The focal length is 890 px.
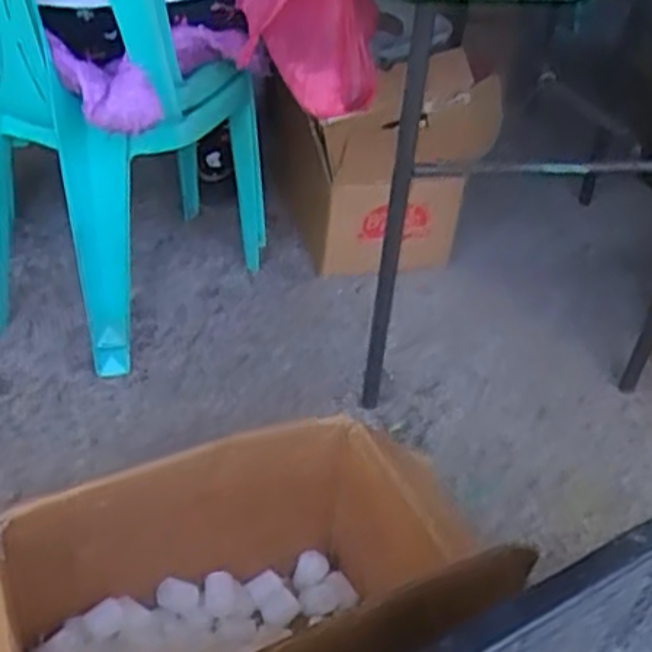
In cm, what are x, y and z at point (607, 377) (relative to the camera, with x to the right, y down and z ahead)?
(48.8, 9.0, 156.3)

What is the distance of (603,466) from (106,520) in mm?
814

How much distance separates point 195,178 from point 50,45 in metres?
0.622

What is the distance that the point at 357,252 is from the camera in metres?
1.673

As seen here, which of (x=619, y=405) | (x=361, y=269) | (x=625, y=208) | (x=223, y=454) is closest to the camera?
(x=223, y=454)

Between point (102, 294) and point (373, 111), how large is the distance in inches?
20.94

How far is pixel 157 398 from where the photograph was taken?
1.469 meters

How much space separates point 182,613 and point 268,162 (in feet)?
3.141

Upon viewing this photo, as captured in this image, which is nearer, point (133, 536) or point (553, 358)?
point (133, 536)

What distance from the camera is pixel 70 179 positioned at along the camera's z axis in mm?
1284

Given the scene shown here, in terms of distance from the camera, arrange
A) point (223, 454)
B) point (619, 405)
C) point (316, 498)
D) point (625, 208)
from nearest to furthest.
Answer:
point (223, 454) < point (316, 498) < point (619, 405) < point (625, 208)

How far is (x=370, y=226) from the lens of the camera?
64.27 inches

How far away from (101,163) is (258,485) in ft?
1.778

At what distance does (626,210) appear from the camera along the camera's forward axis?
1.937 m

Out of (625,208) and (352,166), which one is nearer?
(352,166)

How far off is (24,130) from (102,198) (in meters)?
0.157

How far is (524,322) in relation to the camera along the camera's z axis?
5.466 feet

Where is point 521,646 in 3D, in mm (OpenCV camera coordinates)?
(104, 171, 480)

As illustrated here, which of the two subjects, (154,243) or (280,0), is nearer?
(280,0)

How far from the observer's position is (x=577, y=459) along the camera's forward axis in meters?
1.427

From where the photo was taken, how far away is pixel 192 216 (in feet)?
6.044

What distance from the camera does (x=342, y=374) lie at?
151.1cm

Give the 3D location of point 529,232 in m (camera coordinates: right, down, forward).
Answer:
(0.432, -0.201, 1.910)
